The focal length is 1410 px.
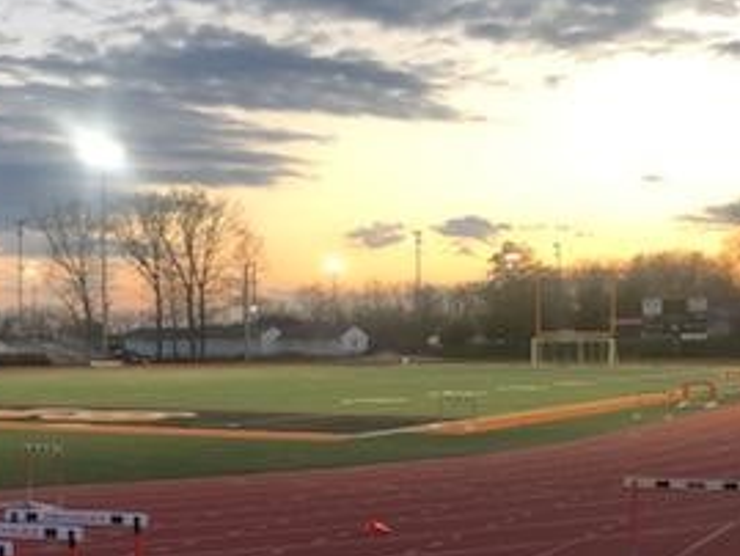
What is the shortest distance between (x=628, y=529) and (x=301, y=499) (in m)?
4.32

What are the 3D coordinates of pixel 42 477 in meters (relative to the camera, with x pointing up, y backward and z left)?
(-2.99, -20.76, 4.92)

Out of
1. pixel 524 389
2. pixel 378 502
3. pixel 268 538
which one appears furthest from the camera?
pixel 524 389

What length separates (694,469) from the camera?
78.0 ft

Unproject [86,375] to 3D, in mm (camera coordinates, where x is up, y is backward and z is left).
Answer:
(-4903, -70250, 14290)

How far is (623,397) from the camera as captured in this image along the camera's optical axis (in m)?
44.7

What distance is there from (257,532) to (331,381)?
45.9m

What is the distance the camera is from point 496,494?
1910cm

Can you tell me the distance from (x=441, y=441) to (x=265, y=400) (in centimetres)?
1583

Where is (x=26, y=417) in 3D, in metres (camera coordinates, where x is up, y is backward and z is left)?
(-3.44, -34.38, 8.54)

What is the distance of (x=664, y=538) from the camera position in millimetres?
15401

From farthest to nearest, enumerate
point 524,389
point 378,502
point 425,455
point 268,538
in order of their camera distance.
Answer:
point 524,389
point 425,455
point 378,502
point 268,538

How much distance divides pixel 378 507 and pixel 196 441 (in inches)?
407

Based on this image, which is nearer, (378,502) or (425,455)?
(378,502)

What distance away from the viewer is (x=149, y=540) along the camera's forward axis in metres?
14.5

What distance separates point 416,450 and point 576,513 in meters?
8.77

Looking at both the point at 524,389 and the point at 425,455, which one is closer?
the point at 425,455

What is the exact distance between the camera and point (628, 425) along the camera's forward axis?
34.2 meters

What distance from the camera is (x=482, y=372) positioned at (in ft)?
246

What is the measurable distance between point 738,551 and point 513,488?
18.2 ft

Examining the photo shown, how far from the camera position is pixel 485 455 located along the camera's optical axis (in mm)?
24973

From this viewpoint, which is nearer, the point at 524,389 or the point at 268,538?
the point at 268,538

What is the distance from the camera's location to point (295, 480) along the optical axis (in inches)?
805
